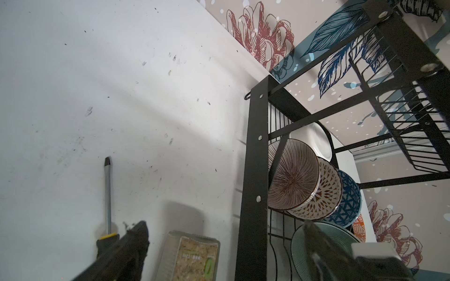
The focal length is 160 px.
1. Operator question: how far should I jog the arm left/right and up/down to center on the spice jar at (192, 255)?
left 3.0 centimetres, down 7.7 centimetres
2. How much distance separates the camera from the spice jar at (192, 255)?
approximately 15.3 centimetres
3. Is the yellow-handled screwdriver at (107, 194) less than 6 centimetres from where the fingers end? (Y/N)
N
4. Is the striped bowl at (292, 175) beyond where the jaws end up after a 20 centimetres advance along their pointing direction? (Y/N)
N
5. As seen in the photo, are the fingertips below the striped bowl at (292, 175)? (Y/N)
Y
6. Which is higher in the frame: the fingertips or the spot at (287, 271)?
the fingertips
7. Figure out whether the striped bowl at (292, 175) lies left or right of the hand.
right
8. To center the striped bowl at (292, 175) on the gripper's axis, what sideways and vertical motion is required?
right 12.5 centimetres, down 9.8 centimetres
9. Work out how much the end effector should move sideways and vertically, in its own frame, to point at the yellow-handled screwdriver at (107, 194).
left 12.2 centimetres, down 3.8 centimetres
